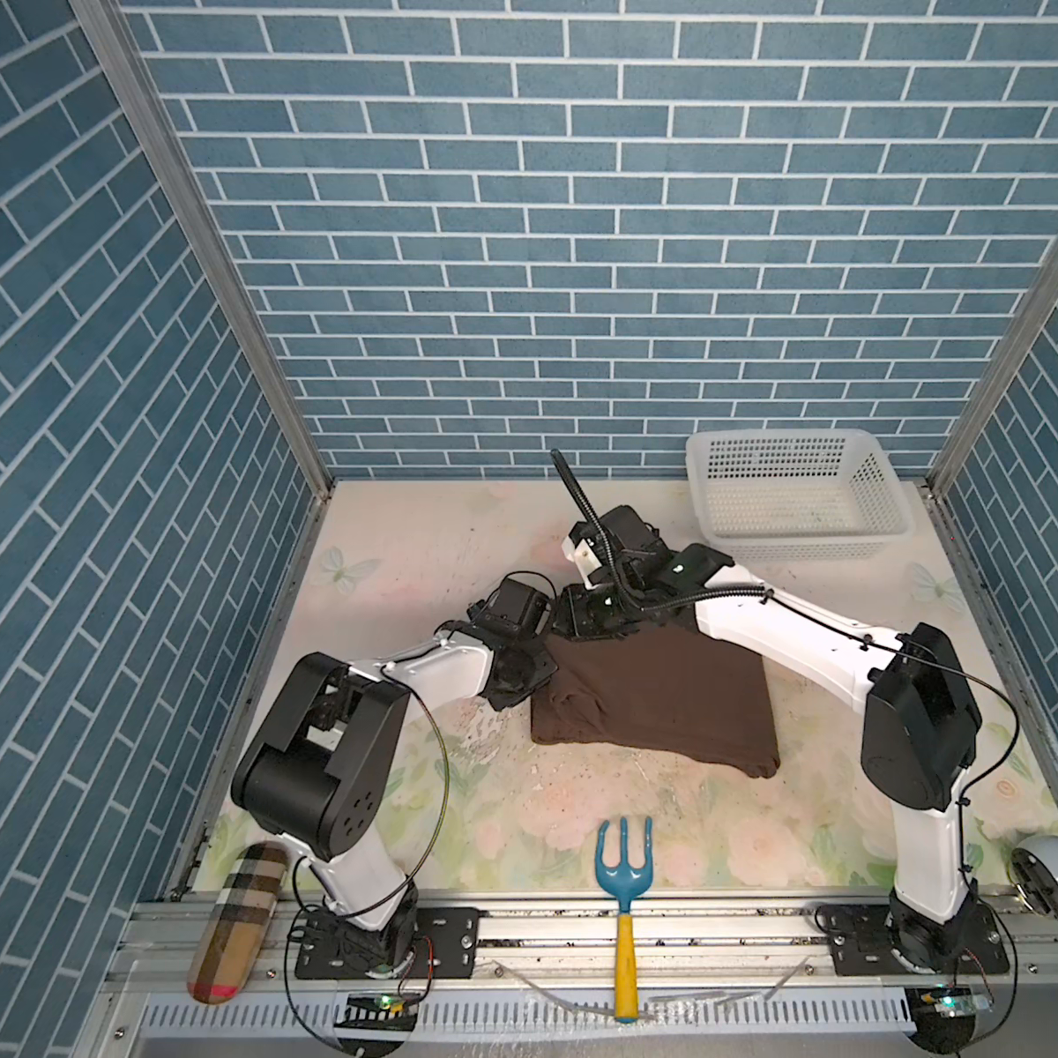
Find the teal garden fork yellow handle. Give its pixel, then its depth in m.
(625, 881), 0.798 m
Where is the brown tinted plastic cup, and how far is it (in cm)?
(236, 927), 73.4 cm
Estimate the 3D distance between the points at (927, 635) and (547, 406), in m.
0.778
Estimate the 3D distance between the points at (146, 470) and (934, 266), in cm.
109.9
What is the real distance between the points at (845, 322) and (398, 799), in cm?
95.7
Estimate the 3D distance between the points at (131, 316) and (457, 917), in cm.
81.2
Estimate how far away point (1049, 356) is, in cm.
97.5
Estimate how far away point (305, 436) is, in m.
1.164
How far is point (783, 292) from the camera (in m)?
0.975
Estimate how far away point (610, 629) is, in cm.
75.9
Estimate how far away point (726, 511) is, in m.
1.190
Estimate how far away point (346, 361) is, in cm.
107.3
